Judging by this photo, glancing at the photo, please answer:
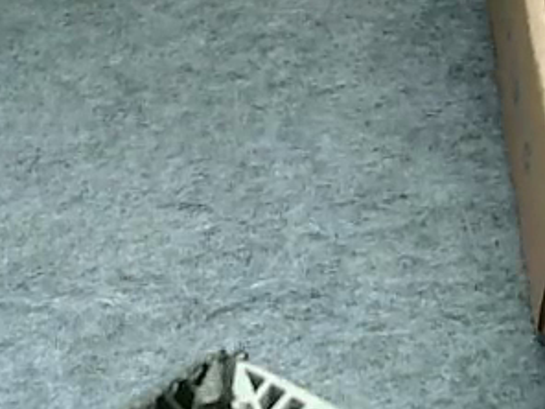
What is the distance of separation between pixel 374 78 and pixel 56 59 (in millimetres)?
116

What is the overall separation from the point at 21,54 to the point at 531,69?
0.622 ft

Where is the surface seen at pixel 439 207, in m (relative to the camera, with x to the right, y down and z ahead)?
(0.048, 0.001, 0.238)

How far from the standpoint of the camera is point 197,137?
269 mm

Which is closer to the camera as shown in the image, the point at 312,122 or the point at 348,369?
the point at 348,369

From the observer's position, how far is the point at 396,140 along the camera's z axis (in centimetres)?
25.6

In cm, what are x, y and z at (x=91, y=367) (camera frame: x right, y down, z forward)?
(-4.8, 4.3, 22.0)

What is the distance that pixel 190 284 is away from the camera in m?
0.232

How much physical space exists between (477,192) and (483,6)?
3.32 inches

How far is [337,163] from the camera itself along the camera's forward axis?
9.98 inches

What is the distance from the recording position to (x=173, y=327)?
224 mm

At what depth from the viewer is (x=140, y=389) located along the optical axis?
8.39 inches

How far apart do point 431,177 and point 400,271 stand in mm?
35

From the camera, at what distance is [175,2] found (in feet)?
1.037

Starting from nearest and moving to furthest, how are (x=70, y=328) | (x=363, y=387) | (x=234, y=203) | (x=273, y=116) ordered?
(x=363, y=387) < (x=70, y=328) < (x=234, y=203) < (x=273, y=116)

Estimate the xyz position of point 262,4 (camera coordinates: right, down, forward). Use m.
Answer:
(-0.004, -0.073, 0.308)

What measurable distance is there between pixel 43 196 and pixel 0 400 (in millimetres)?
70

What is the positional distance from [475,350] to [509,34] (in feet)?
0.305

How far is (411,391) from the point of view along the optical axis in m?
0.202

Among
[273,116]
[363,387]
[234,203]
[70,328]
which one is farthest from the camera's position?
[273,116]

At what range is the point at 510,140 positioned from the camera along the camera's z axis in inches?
9.47

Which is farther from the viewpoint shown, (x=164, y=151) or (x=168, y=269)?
(x=164, y=151)

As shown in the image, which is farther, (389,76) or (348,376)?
(389,76)
